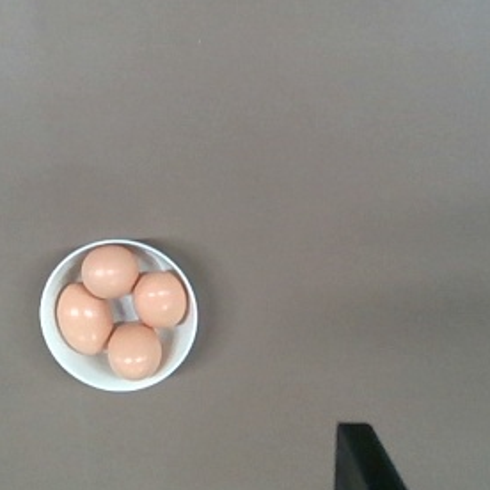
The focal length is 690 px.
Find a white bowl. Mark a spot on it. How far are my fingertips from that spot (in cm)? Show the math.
Where the fingertips would meet: pixel (140, 437), depth ≈ 16.4 cm
White bowl: pixel (93, 370), depth ≈ 53.3 cm
Ahead = object depth − fingertip depth = 53.3 − 16.4 = 36.9 cm
Right of the fingertips ≈ -6.1 cm
Down from the fingertips ≈ 8.2 cm
Total distance = √(ahead² + right² + down²) = √(36.9² + (-6.1)² + 8.2²) = 38.3 cm
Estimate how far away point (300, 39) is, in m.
0.53
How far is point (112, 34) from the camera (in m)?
0.53
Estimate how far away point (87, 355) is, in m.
0.54
